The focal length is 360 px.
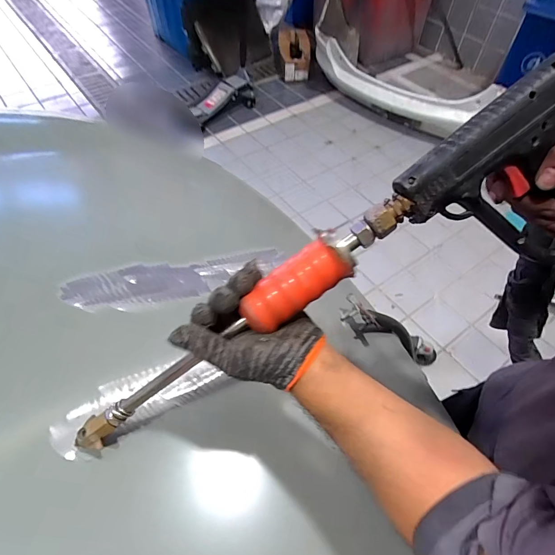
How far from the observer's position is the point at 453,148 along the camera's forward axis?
306 millimetres

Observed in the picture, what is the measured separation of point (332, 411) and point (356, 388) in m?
0.03

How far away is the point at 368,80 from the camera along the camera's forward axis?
2.48m

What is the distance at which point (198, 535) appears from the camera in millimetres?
1421

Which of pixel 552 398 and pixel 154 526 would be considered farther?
pixel 154 526

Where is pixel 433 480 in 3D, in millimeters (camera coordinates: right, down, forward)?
(129, 169, 287)

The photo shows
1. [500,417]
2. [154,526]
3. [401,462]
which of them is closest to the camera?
[401,462]

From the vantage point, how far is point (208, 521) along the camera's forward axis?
1473 mm

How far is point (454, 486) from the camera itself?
28.5 centimetres

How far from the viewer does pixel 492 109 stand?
11.91 inches

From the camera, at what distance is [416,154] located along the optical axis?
95.48 inches

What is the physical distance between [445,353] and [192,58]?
2.41m

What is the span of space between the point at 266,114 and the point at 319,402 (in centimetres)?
256.9

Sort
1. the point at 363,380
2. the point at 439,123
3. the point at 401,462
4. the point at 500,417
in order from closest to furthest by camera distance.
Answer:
the point at 401,462 → the point at 363,380 → the point at 500,417 → the point at 439,123

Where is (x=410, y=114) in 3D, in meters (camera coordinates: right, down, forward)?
(0.887, -1.076, 2.433)

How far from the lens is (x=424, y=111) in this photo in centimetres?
237.0

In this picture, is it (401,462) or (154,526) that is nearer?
(401,462)

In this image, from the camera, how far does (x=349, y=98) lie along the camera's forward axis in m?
2.53

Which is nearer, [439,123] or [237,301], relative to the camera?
[237,301]

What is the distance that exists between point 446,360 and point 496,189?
54.73 inches

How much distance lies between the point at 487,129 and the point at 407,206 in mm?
86

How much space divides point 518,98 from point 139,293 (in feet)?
1.63

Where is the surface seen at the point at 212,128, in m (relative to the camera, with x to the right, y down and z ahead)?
(-0.432, -0.989, 2.464)
